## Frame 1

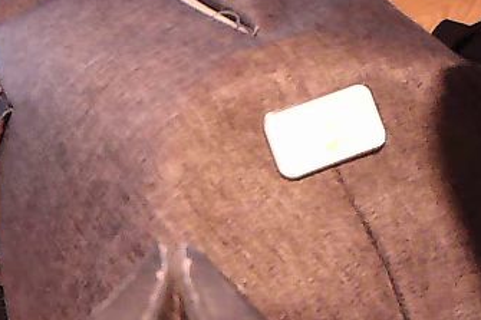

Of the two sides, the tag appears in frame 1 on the right.
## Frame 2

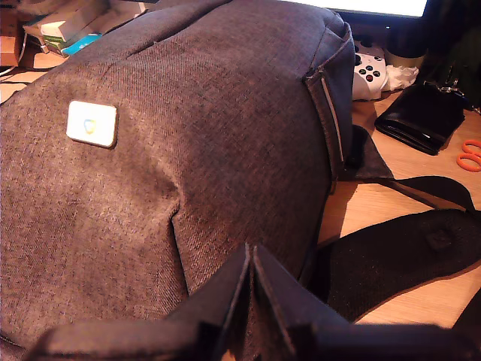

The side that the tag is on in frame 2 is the left.
